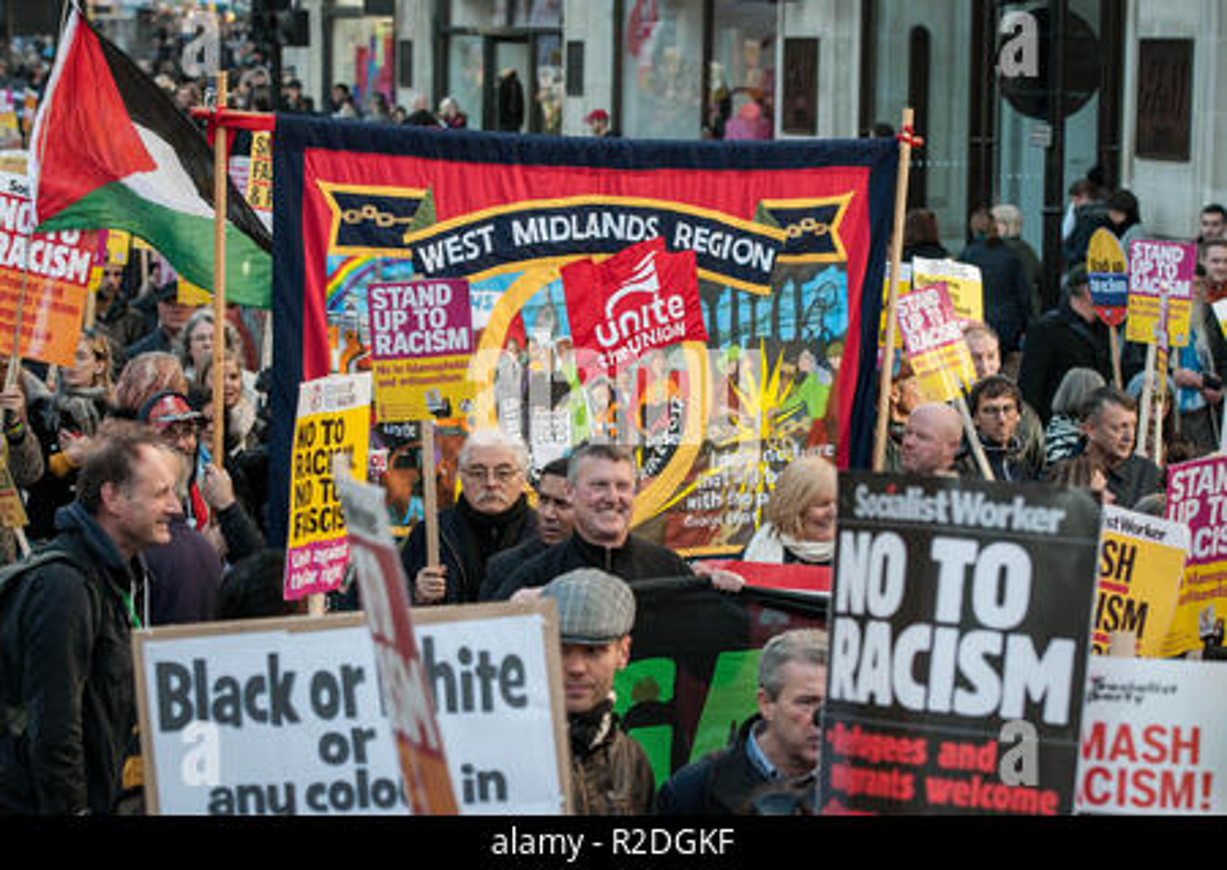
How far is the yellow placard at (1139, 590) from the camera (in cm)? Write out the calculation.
Opposite edges: (1152, 515), (1140, 656)
True span ~ 36.6 cm
Span in the image = sqrt((1152 - 1140)**2 + (656 - 515)**2) = 142 px
Focal length ~ 2470 px
Depth = focal length * true span / span in the image = 2470 * 36.6 / 142 = 636.6 cm
